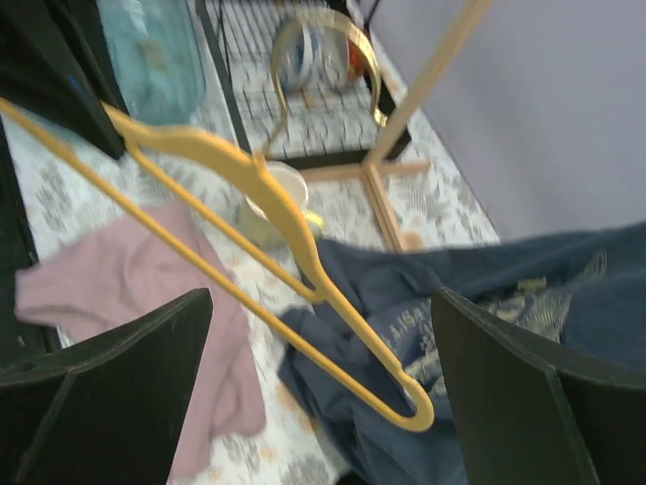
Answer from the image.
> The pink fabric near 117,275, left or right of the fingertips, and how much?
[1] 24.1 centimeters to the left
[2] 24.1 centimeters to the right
1
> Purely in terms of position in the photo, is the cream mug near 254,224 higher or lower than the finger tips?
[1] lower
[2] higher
2
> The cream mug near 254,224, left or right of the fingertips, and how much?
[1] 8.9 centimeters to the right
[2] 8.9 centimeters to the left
2
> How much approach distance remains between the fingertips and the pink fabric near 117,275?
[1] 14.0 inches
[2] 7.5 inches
2
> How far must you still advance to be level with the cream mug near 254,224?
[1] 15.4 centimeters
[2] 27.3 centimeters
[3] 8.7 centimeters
2
